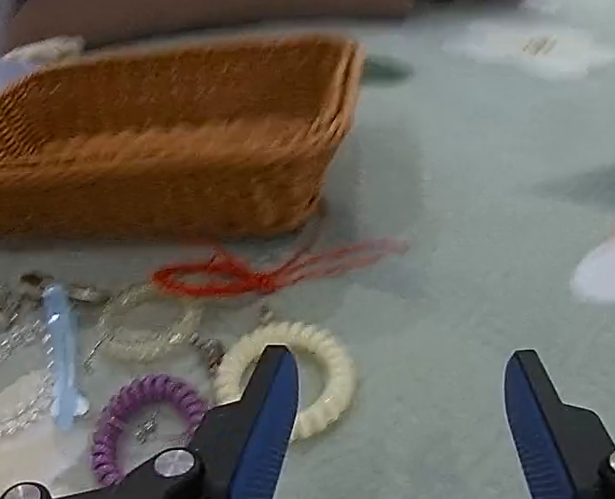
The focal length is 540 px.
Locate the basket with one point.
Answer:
[160, 139]

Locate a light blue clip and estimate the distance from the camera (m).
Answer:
(58,349), 0.226 m

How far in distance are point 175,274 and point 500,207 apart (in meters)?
0.177

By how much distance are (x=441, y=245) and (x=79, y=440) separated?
19.3 cm

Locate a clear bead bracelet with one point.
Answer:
[6, 384]

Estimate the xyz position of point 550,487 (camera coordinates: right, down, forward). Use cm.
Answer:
(3.9, 4.0, 7.6)

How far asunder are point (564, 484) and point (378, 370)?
137mm

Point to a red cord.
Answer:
(264, 273)

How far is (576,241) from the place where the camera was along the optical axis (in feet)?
0.823

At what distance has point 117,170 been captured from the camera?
0.234 metres

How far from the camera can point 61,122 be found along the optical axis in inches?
16.19

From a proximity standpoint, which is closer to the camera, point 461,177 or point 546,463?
point 546,463

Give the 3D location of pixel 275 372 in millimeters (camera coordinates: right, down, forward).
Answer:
(-7, 25, 107)

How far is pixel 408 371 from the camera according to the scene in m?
0.204

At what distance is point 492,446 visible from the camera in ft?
0.562

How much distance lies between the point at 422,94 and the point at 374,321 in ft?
0.863

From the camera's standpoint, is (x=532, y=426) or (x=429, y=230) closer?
(x=532, y=426)

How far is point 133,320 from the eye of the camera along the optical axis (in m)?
0.245

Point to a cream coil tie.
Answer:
(299, 370)

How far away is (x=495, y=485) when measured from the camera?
0.521ft

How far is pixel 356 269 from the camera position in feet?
0.845

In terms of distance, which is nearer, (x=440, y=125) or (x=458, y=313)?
(x=458, y=313)
